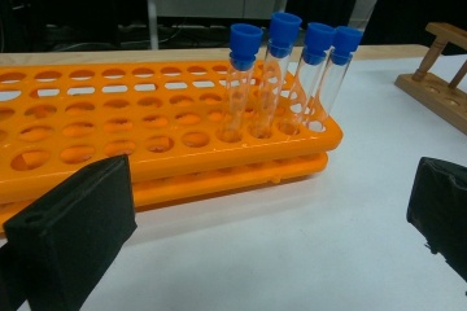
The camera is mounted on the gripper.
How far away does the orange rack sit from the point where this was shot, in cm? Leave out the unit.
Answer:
17.7
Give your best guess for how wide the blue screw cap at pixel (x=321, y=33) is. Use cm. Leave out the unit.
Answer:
1.5
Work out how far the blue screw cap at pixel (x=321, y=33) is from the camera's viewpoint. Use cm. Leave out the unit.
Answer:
15.4
